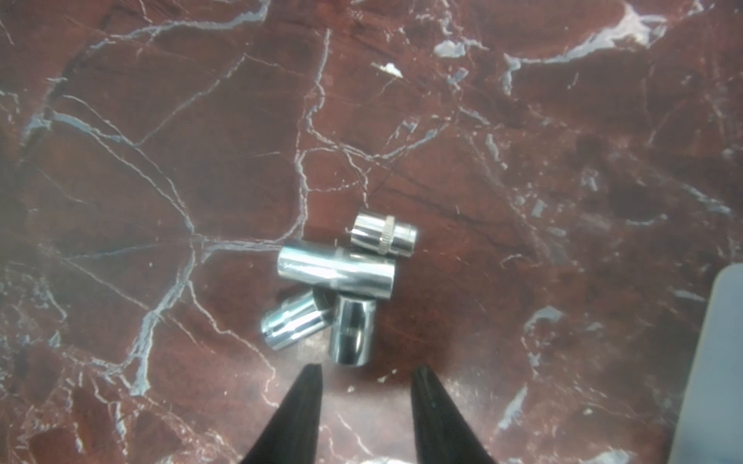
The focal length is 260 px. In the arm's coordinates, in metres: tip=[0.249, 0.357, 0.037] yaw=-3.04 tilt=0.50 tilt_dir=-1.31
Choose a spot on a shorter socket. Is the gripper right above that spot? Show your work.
Shorter socket: at (352, 331)
Going straight down, the gripper lands at: (368, 361)
Gap right in the picture ≈ -0.007 m
Gap up in the picture ≈ 0.012 m
Picture right, in the arm's axes = (cos(yaw), sin(yaw)) = (cos(-3.04), sin(-3.04)) = (-0.995, -0.101)
Picture up, in the arm's axes = (-sin(yaw), cos(yaw)) = (0.101, -0.995)
Move = gap right × picture right + gap up × picture up = -0.007 × (-0.995, -0.101) + 0.012 × (0.101, -0.995) = (0.008, -0.011) m
Target = tip + move = (0.249, 0.357) + (0.008, -0.011) = (0.257, 0.346) m
Length of the move = √(0.008² + (-0.011)²) = 0.014 m
Lined up (within 0.02 m)? 0.014 < 0.02, so yes
